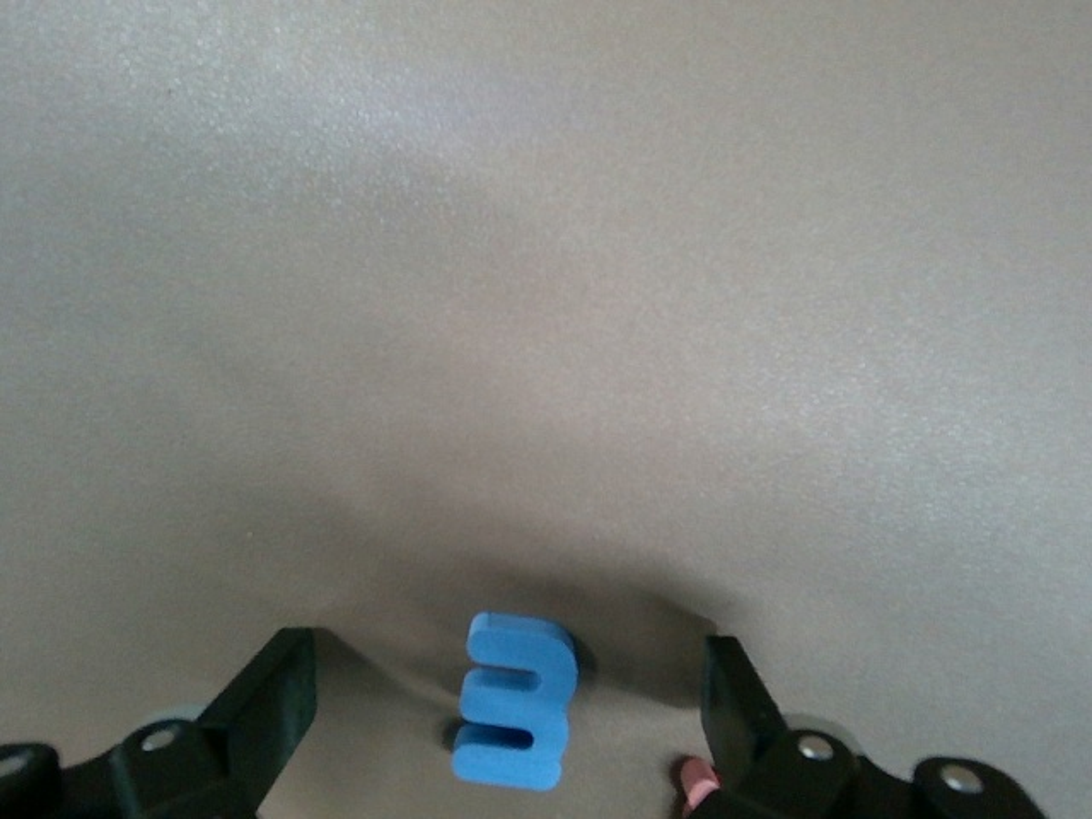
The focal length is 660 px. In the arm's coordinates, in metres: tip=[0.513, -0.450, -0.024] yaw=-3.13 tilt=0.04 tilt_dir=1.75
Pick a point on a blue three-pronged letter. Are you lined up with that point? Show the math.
Blue three-pronged letter: at (514, 705)
Going straight down, the gripper lands at: (509, 666)
Offset right in the picture ≈ 0.002 m
Offset up in the picture ≈ 0.004 m
Picture right, in the arm's axes = (cos(yaw), sin(yaw)) = (cos(-3.13), sin(-3.13)) = (-1.000, -0.012)
Picture up, in the arm's axes = (-sin(yaw), cos(yaw)) = (0.012, -1.000)
Move = offset right × picture right + offset up × picture up = 0.002 × (-1.000, -0.012) + 0.004 × (0.012, -1.000) = (-0.002, -0.004) m
Target = tip + move = (0.513, -0.450) + (-0.002, -0.004) = (0.511, -0.454) m
Distance to move = √((-0.002)² + (-0.004)²) = 0.004 m
Lined up (within 0.02 m)? 0.004 < 0.02, so yes
